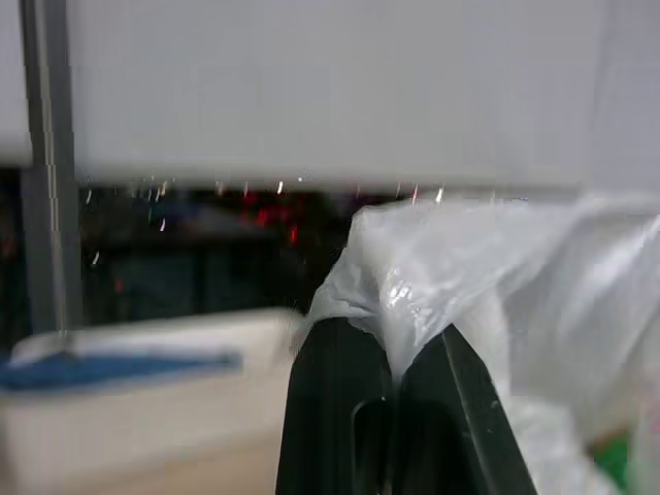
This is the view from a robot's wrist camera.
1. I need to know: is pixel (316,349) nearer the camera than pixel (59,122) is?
Yep
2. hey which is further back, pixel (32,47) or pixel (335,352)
Pixel (32,47)
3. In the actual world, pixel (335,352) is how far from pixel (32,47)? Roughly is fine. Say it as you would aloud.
Seven hundred eleven millimetres
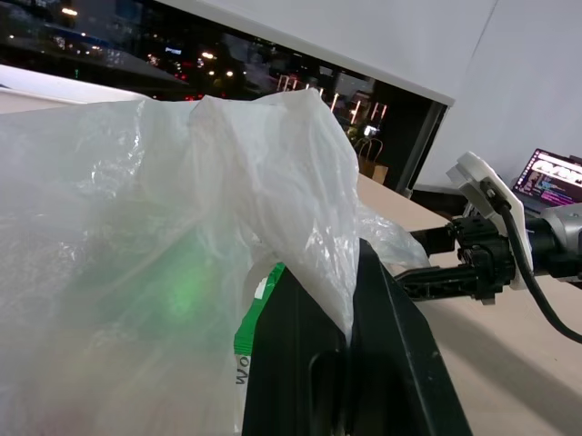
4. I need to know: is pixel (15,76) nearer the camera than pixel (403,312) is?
Nope
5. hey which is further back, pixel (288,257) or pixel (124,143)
Pixel (124,143)
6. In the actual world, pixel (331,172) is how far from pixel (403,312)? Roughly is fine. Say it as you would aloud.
Twenty-nine millimetres
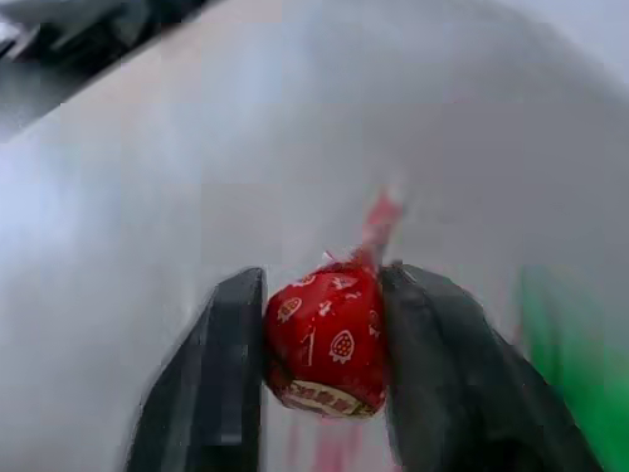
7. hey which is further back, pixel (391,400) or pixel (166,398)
Pixel (391,400)
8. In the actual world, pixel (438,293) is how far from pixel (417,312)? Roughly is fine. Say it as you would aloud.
Six millimetres
